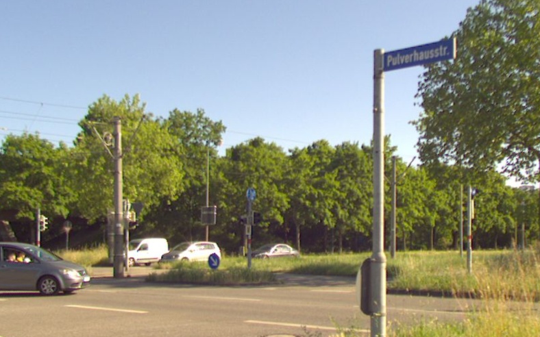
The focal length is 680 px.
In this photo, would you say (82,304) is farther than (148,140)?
No

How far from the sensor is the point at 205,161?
6771 centimetres

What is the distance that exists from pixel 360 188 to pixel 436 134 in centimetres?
4547

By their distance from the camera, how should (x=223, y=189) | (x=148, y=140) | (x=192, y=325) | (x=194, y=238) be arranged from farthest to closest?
(x=194, y=238)
(x=223, y=189)
(x=148, y=140)
(x=192, y=325)

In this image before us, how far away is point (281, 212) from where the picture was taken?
7570 centimetres

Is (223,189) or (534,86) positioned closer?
(534,86)

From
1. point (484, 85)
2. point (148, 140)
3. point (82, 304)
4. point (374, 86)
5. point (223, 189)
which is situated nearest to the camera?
point (374, 86)

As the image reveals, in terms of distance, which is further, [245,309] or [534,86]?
[534,86]

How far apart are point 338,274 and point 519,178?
10168mm

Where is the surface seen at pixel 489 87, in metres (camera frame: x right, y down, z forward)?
(8.59, -3.04, 27.20)

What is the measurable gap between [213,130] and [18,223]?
71.5 feet

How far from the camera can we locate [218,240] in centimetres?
7604

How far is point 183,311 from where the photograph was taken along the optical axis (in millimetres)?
15111

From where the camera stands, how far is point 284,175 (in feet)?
234

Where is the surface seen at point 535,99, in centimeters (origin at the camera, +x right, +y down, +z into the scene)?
(1090, -270, 2852)

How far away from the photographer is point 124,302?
59.4 ft

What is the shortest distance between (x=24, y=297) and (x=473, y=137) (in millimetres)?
17988

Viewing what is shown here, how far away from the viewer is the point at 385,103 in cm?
733

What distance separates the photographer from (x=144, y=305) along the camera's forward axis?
1721cm

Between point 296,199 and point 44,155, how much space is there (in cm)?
2399

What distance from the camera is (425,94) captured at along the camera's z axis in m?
29.3

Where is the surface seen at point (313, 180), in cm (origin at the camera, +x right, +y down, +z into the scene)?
(452, 130, 7161)

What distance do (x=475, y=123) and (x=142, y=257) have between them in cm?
2390
